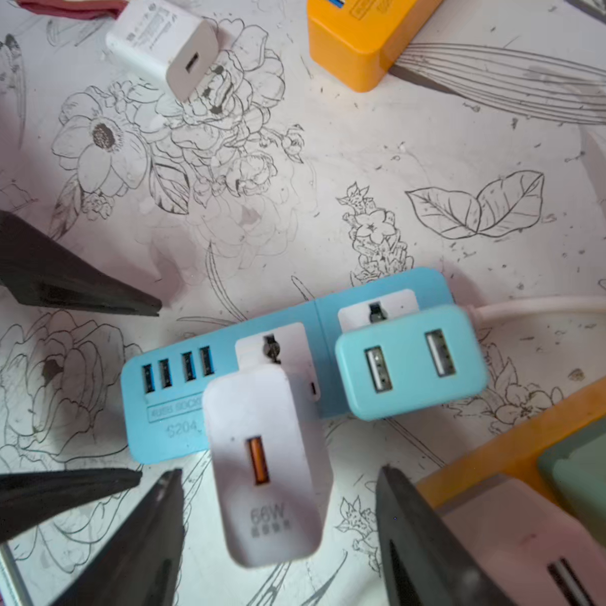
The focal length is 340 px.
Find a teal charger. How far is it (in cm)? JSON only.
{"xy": [411, 360], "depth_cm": 9.9}
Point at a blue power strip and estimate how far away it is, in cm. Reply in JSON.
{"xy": [165, 377], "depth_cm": 15.4}
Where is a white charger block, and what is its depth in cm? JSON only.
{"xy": [165, 43], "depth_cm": 21.3}
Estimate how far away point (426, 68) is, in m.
0.199
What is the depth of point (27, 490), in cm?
12.8
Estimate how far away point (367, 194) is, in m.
0.193
